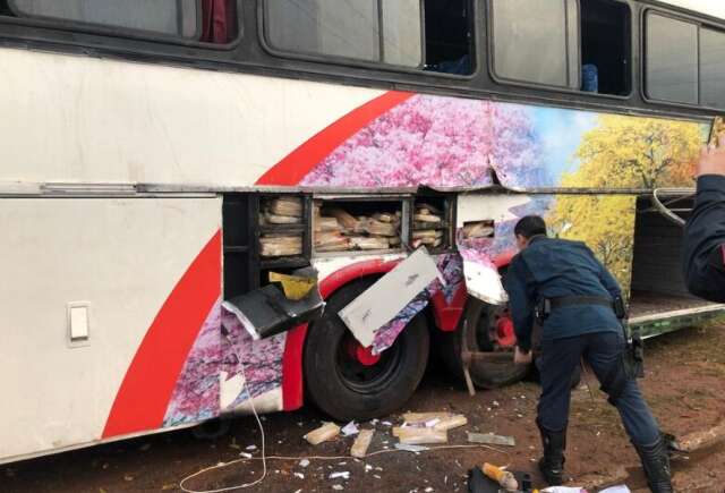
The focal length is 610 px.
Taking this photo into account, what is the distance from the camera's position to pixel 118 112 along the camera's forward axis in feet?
9.82

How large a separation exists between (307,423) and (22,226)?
7.32 feet

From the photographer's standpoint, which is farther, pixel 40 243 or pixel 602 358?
pixel 602 358

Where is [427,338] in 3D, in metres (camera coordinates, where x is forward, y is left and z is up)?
(4.36, -0.46, -0.65)

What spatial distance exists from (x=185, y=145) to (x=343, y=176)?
3.20 ft

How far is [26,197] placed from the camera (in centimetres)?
277

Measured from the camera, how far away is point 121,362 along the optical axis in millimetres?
3049

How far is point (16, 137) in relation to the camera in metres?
2.75

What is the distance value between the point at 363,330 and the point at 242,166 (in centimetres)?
131

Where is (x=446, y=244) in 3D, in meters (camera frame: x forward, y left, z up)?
(4.27, -0.59, 0.02)

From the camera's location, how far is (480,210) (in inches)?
172

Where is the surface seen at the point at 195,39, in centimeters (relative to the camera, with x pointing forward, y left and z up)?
(322, 88, 109)

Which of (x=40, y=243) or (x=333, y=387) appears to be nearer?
(x=40, y=243)

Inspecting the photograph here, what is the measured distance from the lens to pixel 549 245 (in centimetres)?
362

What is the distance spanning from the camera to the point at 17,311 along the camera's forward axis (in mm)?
2789

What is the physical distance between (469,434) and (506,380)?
0.93 metres

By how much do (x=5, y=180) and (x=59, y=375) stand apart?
93cm

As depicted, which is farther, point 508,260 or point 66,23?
point 508,260

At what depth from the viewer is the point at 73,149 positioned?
9.47 ft

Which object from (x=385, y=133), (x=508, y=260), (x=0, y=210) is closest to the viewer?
(x=0, y=210)

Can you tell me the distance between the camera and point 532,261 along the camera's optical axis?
3586mm

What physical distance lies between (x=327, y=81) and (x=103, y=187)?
1.43 meters

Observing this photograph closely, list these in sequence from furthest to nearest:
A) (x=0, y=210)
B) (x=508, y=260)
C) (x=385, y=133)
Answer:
(x=508, y=260)
(x=385, y=133)
(x=0, y=210)
